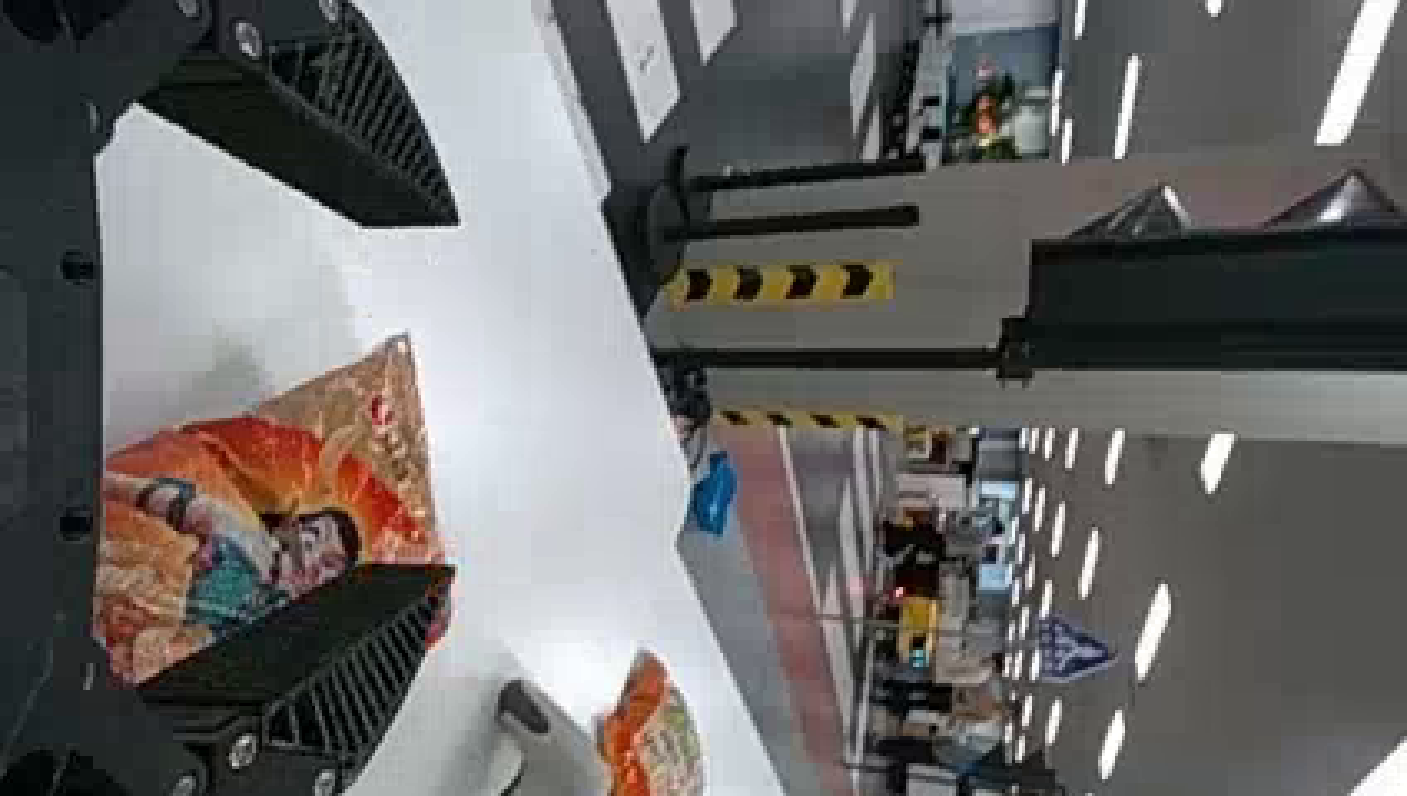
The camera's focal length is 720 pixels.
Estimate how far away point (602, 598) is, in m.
0.627
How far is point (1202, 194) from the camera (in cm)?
235.1
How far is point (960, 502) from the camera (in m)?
9.789
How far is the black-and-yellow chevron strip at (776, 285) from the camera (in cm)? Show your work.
True size ≈ 79.2 cm
Opposite edges: (668, 289), (894, 281)
Size in pixels = √((894 − 668)² + (289 − 281)²) = 226 px
Distance from the camera = focal length × true size / size in pixels = 720 × 79.2 / 226 = 252.3 cm
